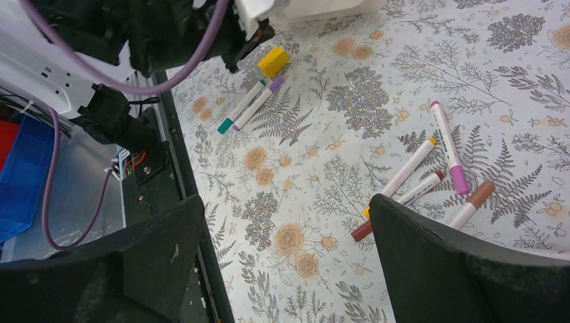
### To put the brown end cap seen at column 485, row 188 at the image centre by sliding the object itself, should it move left or right?
left

### Suppose the image is rotated 180 degrees. Which of the purple marker seen at column 238, row 124 or the brown end cap seen at column 485, row 188 would end up nearer the bottom edge?
the purple marker

### Coming at the purple marker seen at column 238, row 124 from the side opposite the gripper: is that from the right or left in the image?
left

### If my eyes are on the yellow block seen at column 275, row 60 and I'm where the camera is, should I glance right or left to spot the brown end cap seen at column 485, row 188?
right

